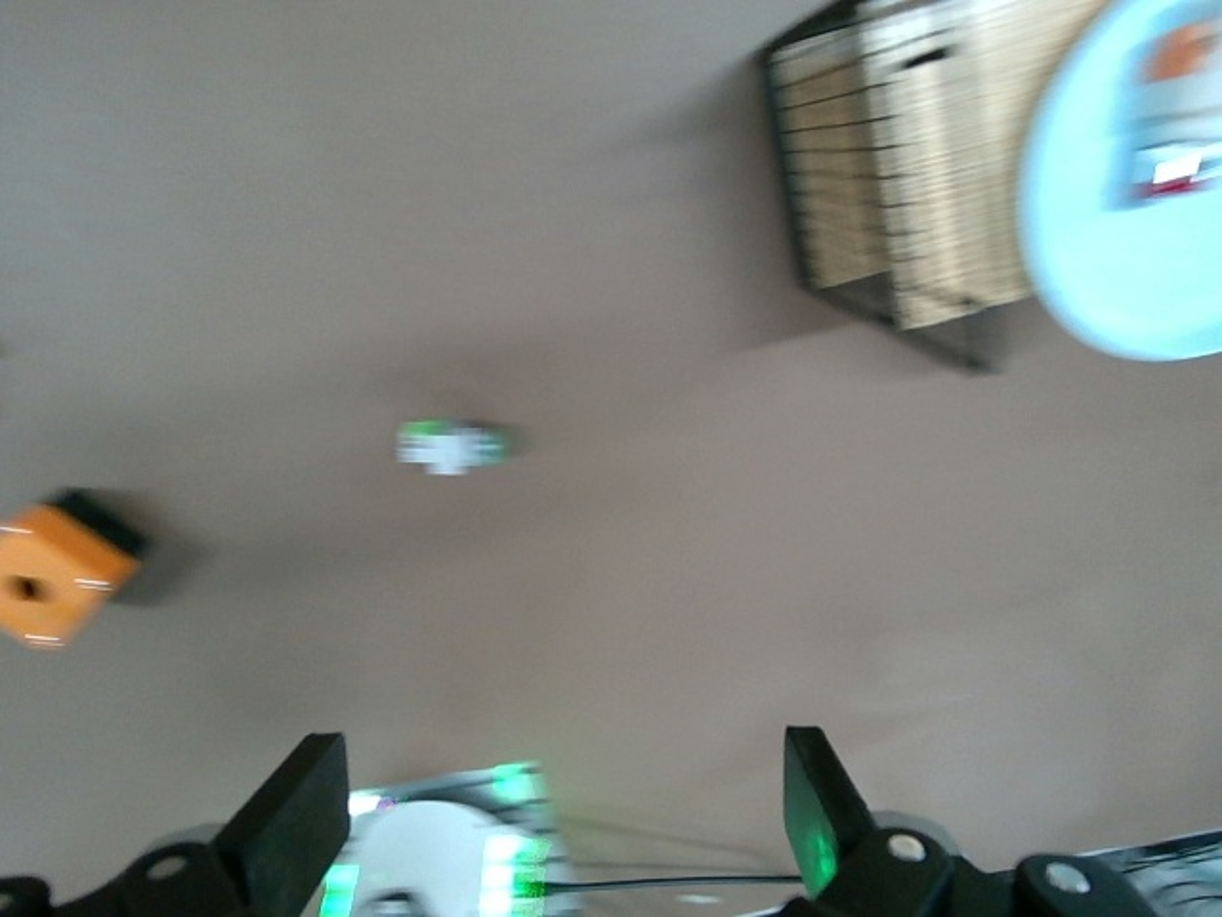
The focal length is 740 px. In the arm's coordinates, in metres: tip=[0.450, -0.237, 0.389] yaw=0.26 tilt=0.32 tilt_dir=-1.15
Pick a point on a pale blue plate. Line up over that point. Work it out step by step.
Pale blue plate: pixel (1127, 276)
Where the gripper would land: (570, 337)
Offset right in the image ~ 0.273 m
Offset up in the image ~ 0.062 m
Image right, in the arm's axes = (cos(yaw), sin(yaw)) = (cos(0.26), sin(0.26)) = (0.966, 0.257)
Image up, in the arm's axes = (-sin(yaw), cos(yaw)) = (-0.257, 0.966)
Move = offset right * image right + offset up * image up = 0.273 * (0.966, 0.257) + 0.062 * (-0.257, 0.966) = (0.248, 0.130) m
New position = tip + move = (0.450, -0.237) + (0.248, 0.130) = (0.698, -0.107) m
Distance to move = sqrt(0.248**2 + 0.130**2) = 0.280 m
Lined up before the move (within 0.02 m)? 0.280 >= 0.02, so no
